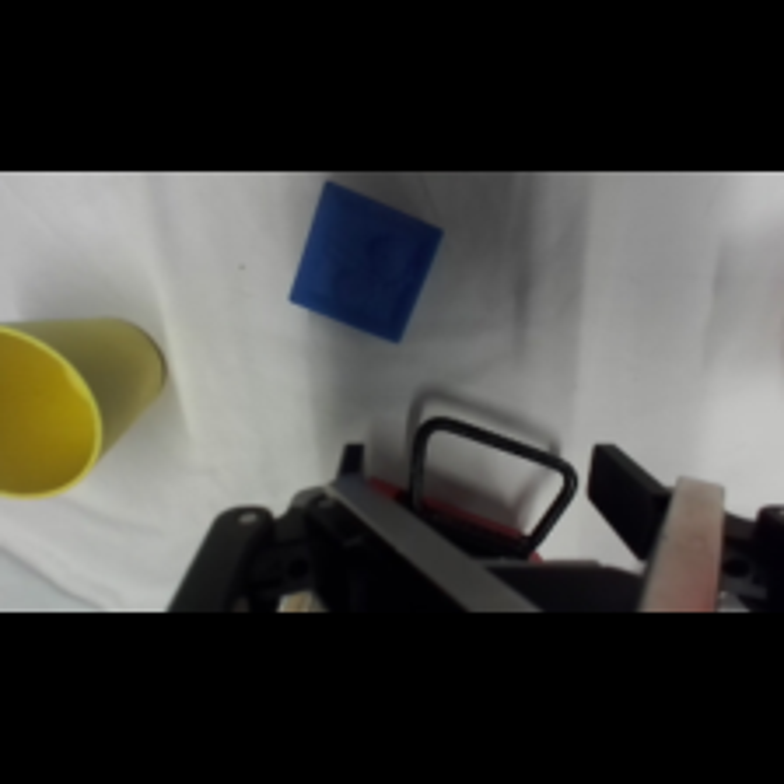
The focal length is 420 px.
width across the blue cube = 56 millimetres
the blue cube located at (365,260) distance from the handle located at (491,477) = 167 millimetres
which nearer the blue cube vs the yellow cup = the blue cube
